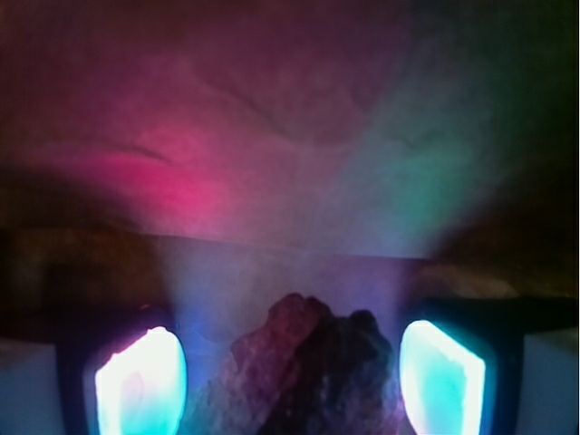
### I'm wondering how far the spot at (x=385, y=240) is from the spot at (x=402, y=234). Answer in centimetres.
0.6 centimetres.

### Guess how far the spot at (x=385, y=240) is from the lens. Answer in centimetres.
9.2 centimetres.

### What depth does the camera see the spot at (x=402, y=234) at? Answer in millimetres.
91 millimetres.

